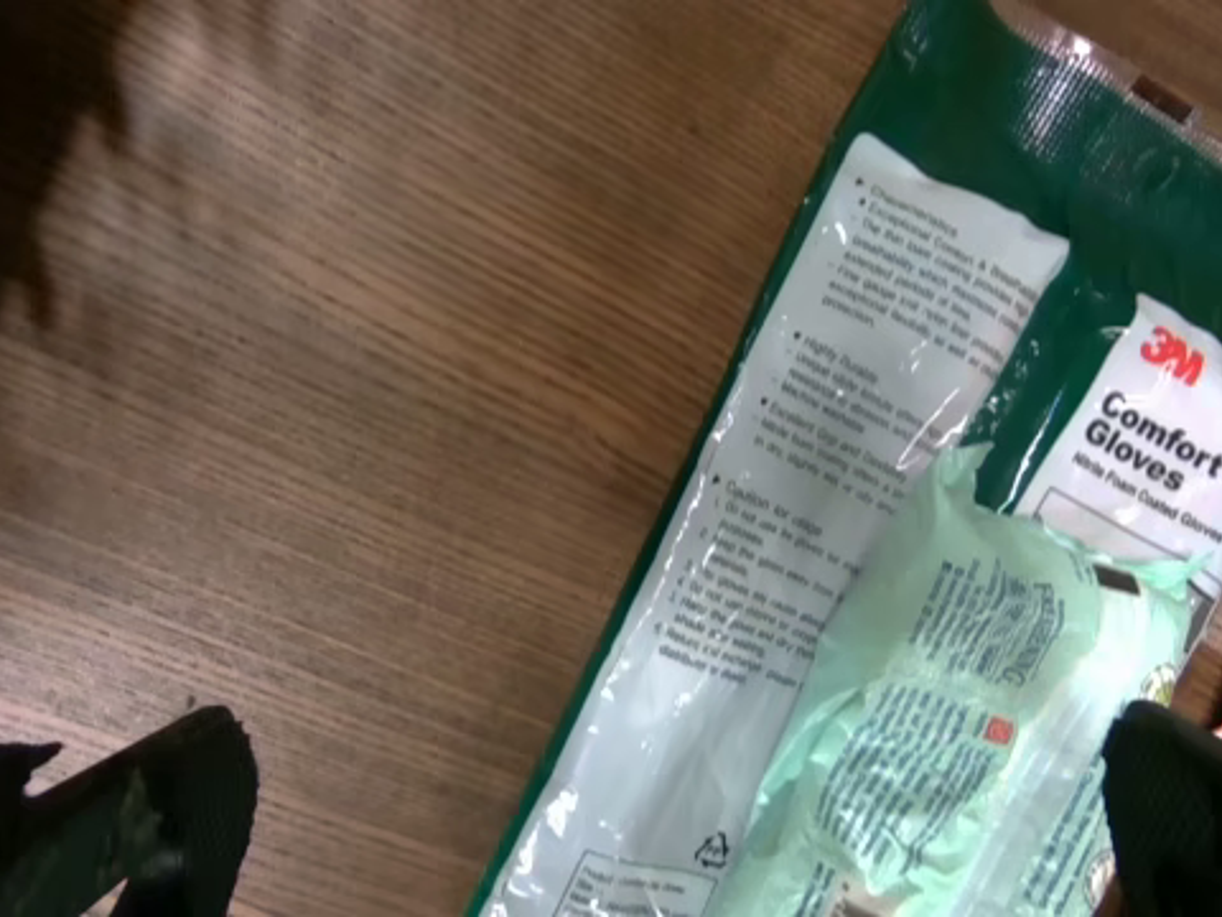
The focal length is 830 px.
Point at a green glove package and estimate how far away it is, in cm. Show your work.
Pixel: (1057, 294)
Edge pixels: (697, 438), (1171, 663)
Apparent span = sqrt((1171 - 697)^2 + (663 - 438)^2) = 525 px
Real span: about 10.6 cm
Distance from the camera = focal length * real span / apparent span = 830 * 10.6 / 525 = 16.8 cm
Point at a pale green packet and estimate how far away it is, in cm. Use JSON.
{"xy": [996, 640], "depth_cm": 15.1}
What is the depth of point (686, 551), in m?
0.181
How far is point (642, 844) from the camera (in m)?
0.187
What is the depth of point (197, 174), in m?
0.163
